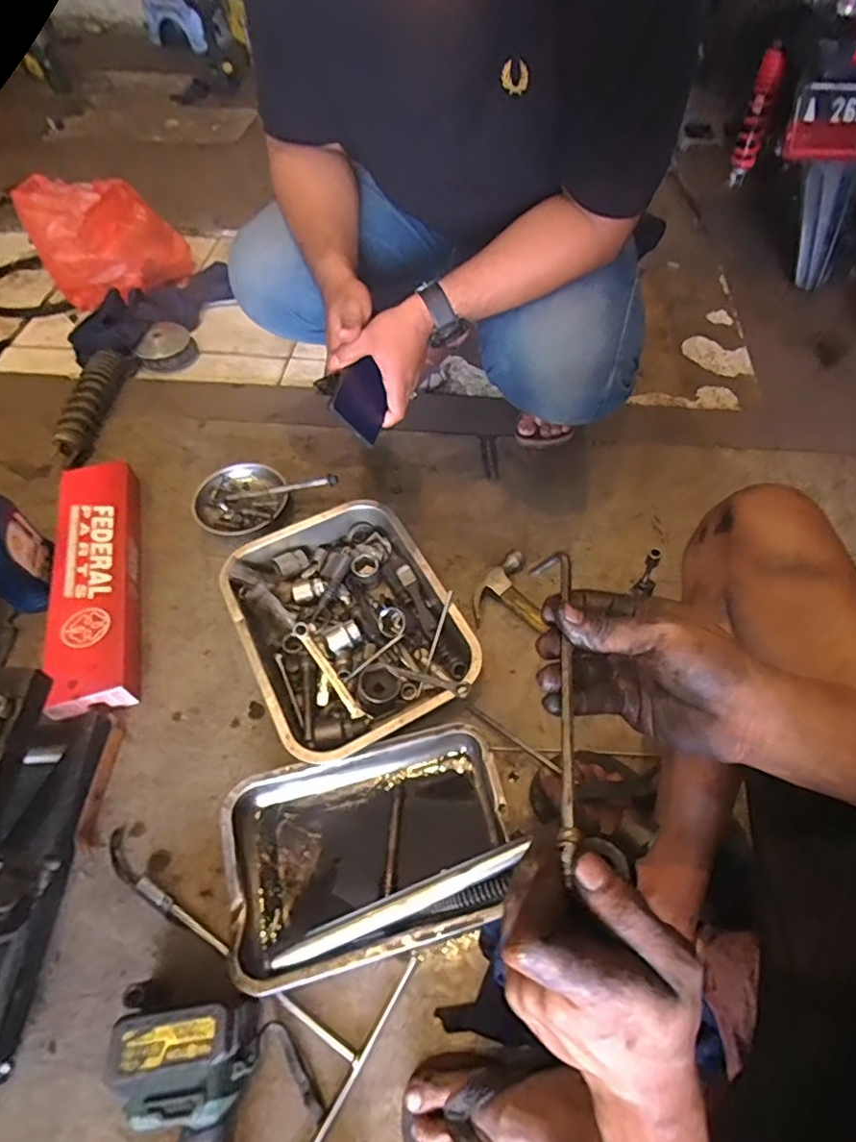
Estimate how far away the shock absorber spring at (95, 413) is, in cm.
108.2
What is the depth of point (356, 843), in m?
0.632
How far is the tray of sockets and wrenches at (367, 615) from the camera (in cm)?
80.5
